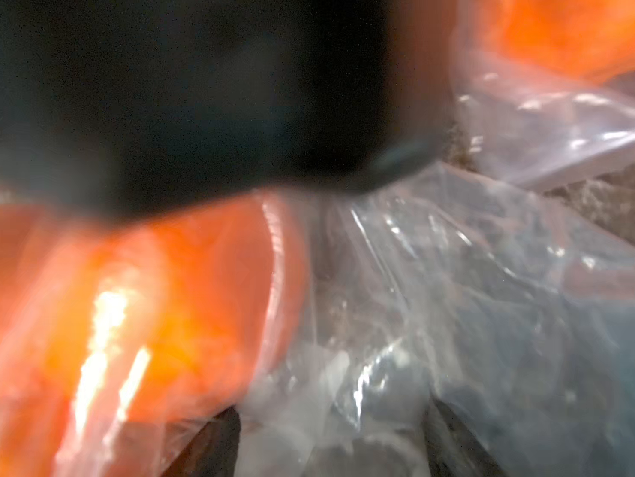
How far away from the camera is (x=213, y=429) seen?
76 mm

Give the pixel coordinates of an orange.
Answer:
(121, 317)

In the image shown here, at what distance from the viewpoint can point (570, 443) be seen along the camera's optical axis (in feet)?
0.267

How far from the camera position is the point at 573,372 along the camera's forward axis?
8.6cm

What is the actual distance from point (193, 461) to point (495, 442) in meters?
0.088

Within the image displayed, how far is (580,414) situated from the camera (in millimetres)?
83

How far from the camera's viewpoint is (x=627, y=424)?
3.12 inches

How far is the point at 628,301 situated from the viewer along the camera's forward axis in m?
0.088

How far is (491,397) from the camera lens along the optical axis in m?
0.090

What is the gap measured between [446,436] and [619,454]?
5.5 centimetres

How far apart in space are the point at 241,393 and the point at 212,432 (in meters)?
0.017

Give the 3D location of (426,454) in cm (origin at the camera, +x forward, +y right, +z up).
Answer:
(9.0, 3.5, -6.5)

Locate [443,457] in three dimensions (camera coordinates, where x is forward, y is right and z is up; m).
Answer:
(0.074, 0.034, -0.054)

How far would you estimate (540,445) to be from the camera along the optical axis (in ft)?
0.273
